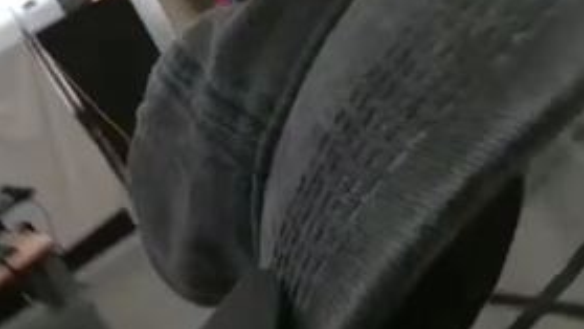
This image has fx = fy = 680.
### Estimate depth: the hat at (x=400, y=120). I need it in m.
0.090

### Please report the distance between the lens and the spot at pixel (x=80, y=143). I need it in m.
4.546

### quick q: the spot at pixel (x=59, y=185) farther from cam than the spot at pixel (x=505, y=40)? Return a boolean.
true

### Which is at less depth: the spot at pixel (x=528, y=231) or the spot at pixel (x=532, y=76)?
spot at pixel (x=532, y=76)

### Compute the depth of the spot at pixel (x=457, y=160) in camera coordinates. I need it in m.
0.084

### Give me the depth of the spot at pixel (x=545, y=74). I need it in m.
0.085

